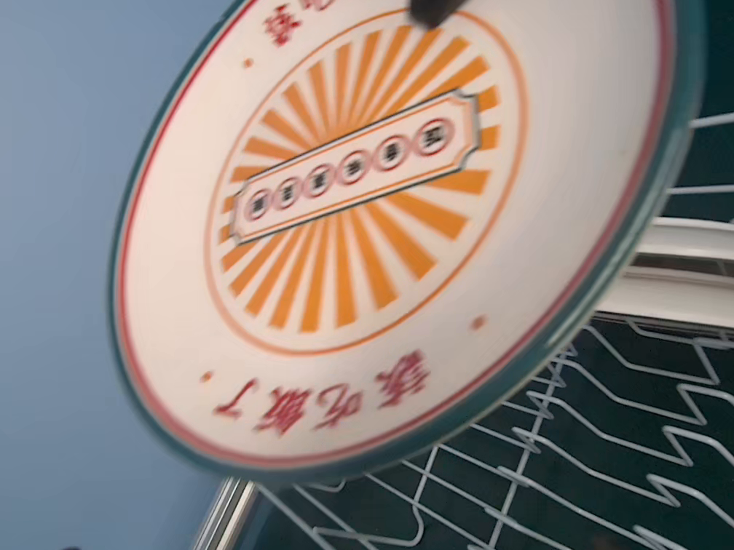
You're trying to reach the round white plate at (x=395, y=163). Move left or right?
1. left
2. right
2

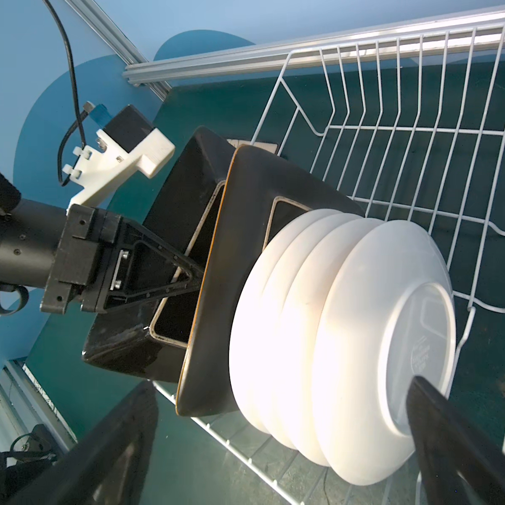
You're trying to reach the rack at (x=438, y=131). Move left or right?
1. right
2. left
1

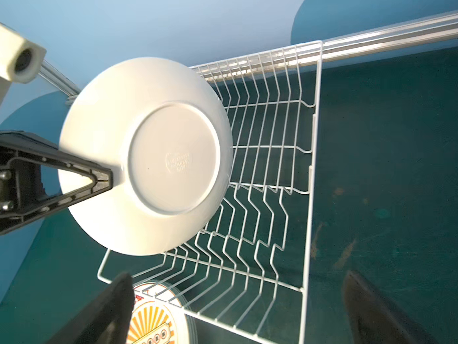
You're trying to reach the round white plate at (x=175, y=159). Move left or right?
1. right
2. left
2

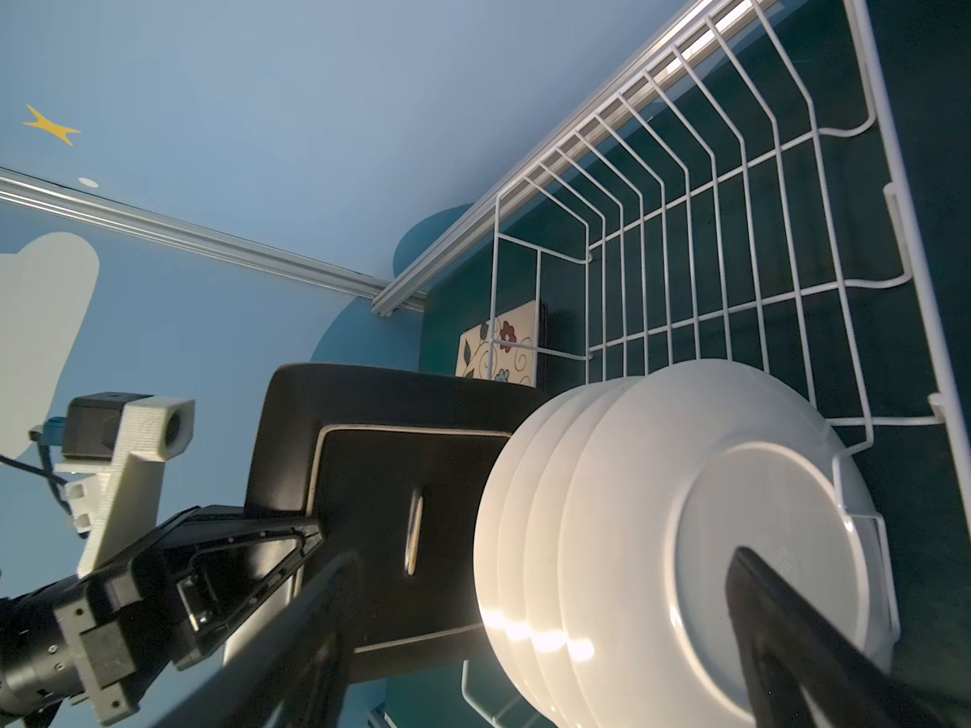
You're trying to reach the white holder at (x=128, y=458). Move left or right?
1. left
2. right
1

